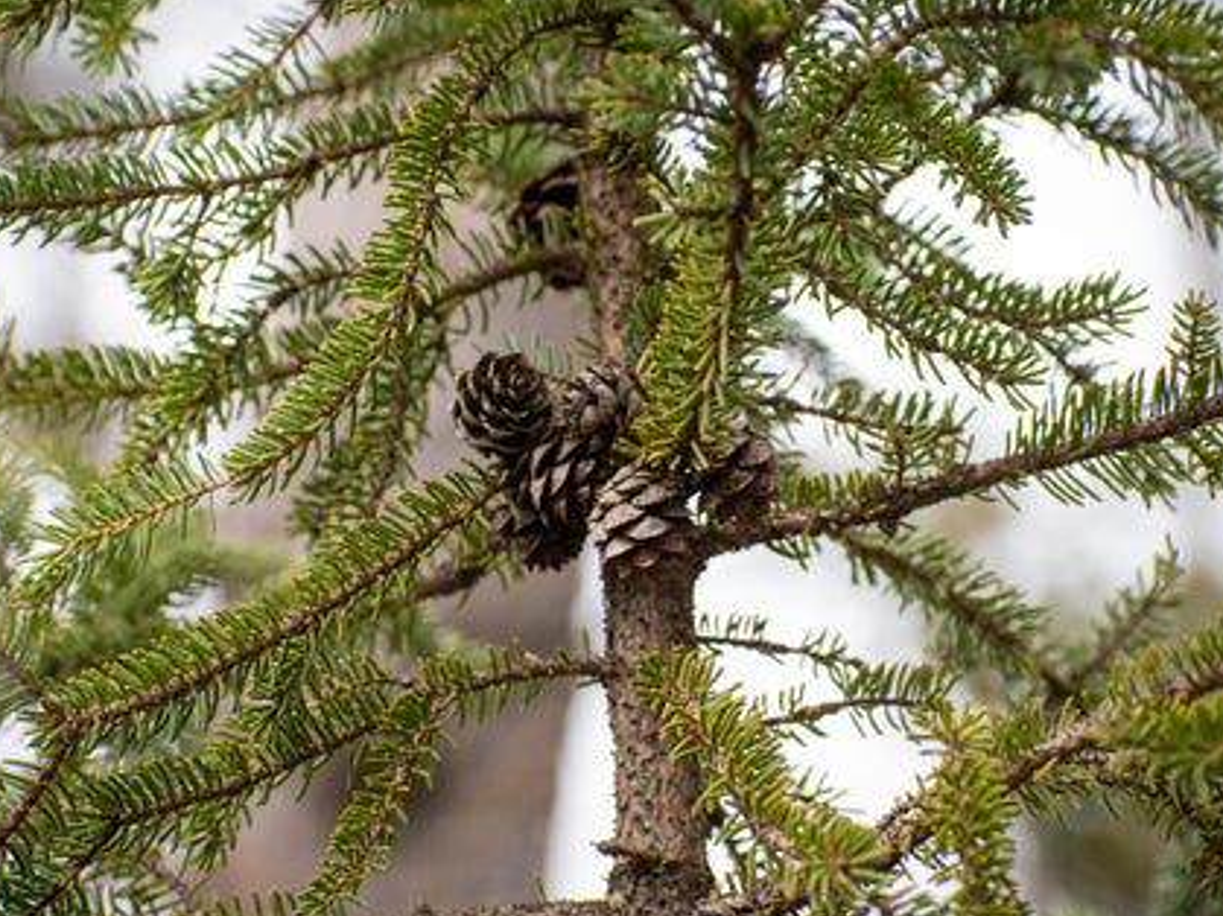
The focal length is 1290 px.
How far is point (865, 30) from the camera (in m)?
0.262
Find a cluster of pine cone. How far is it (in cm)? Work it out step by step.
Location: (585, 468)
Opposite edges: (453, 412), (754, 517)
Apparent span = √((754 − 453)² + (517 − 412)²) = 319 px
True span ≈ 8.0 cm
Distance from the camera = focal length × true span / apparent span = 1290 × 8.0 / 319 = 32.4 cm
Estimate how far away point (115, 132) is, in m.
0.387
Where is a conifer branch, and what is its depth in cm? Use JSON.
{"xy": [1020, 465], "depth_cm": 29.8}
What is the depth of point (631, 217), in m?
0.377
